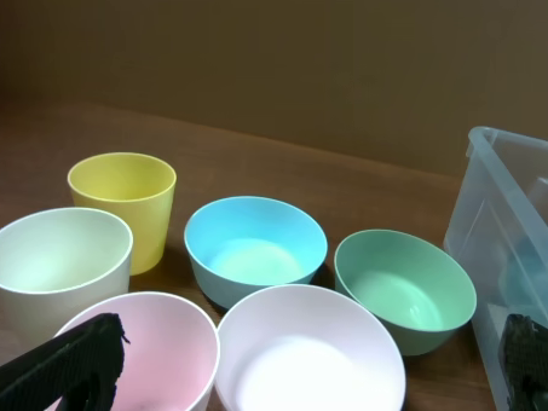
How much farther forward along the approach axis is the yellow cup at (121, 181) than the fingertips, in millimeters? 234 mm
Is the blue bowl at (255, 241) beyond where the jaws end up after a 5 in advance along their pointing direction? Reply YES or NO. YES
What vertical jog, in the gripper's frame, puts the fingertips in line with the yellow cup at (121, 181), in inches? 2.6 in down
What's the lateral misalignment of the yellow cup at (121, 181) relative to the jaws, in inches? 6.5 in to the left
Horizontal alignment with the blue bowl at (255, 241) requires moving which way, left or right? Left
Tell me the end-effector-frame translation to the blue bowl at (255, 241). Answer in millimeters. 58 mm to the left, then 140 mm down, then 257 mm forward
